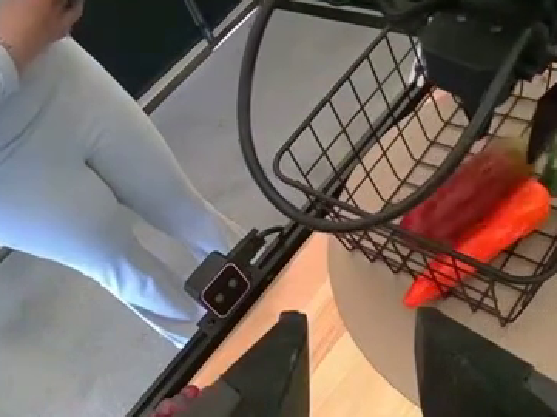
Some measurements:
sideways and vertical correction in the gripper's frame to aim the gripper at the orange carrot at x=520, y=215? 157 millimetres right and 55 millimetres down
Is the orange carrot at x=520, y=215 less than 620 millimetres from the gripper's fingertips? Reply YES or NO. YES
